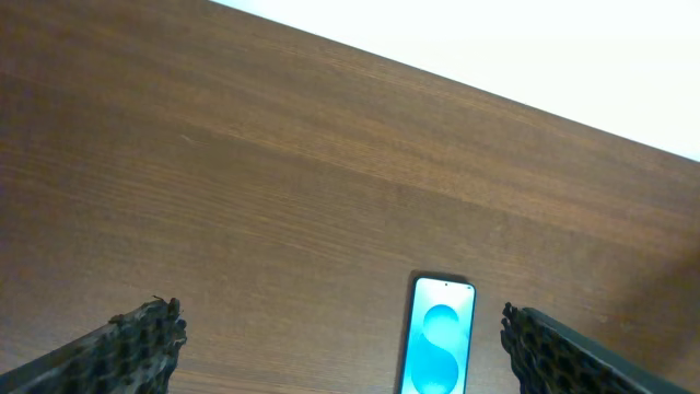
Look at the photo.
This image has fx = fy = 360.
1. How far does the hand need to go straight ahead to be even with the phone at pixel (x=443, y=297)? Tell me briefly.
The phone at pixel (x=443, y=297): 24.8cm.
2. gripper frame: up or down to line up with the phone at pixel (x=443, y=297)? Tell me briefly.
It's down.
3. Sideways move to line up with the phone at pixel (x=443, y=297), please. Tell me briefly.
Something like 10.7cm to the right.
